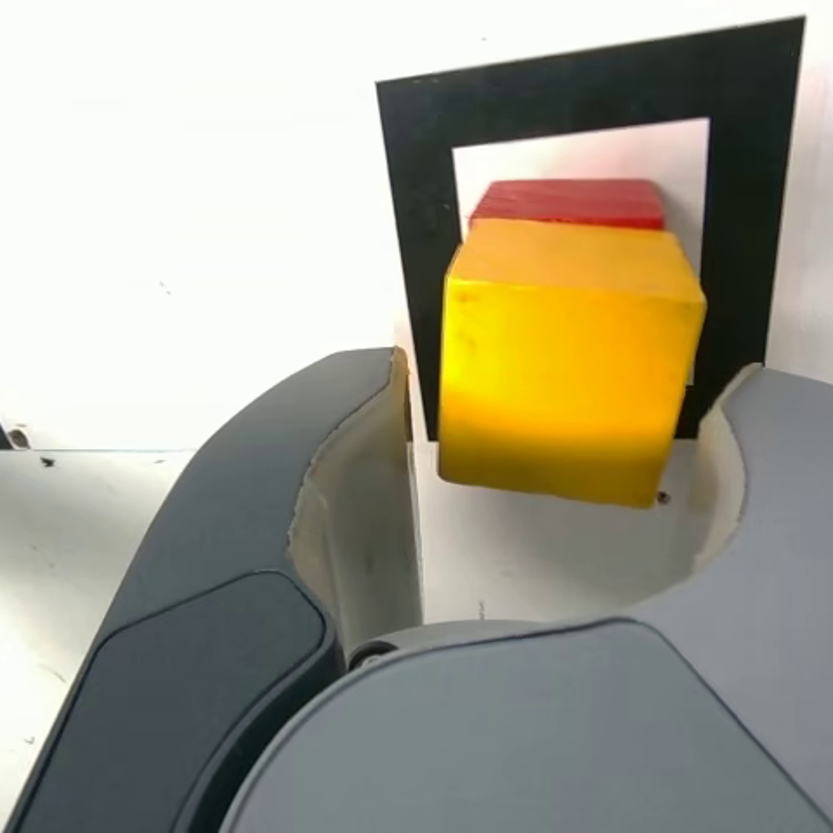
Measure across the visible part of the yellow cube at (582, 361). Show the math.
True span: about 3.8 cm
Opposite edges: (442, 345), (687, 373)
Span in pixels = sqrt((687 - 442)^2 + (373 - 345)^2) = 247 px
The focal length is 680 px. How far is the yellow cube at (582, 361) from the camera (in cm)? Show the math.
Depth = focal length * true span / span in pixels = 680 * 3.8 / 247 = 10.5 cm
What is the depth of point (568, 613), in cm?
24.3
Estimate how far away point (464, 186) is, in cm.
17.8
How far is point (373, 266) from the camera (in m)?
0.195
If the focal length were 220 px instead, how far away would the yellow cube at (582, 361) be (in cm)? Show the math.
Depth = focal length * true span / span in pixels = 220 * 3.8 / 247 = 3.4 cm
